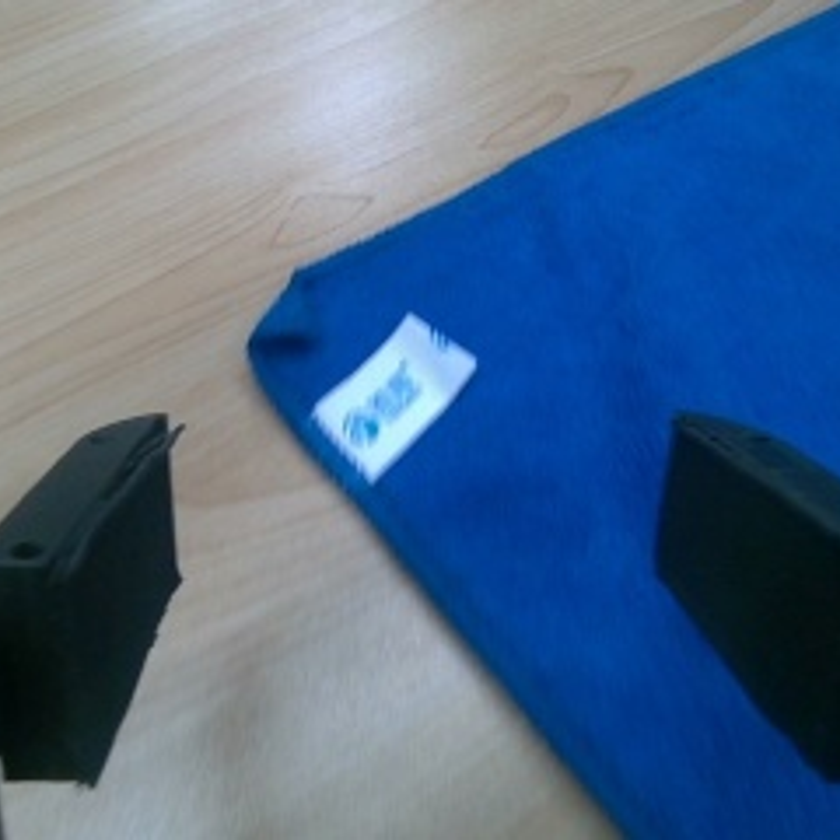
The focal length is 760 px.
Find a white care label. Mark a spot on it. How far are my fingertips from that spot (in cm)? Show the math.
Where the fingertips would meet: at (401, 470), depth ≈ 11.4 cm
White care label: at (390, 400), depth ≈ 17.0 cm
Forward = object depth − fingertip depth = 17.0 − 11.4 = 5.6 cm
Right of the fingertips ≈ 0.2 cm
Down from the fingertips ≈ -1.2 cm
Straight-line distance = √(forward² + right² + down²) = √(5.6² + 0.2² + (-1.2)²) = 5.7 cm
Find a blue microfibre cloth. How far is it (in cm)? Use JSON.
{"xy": [775, 257], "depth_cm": 19.0}
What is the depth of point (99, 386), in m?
0.173
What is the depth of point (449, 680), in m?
0.139
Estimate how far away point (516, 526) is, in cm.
15.2
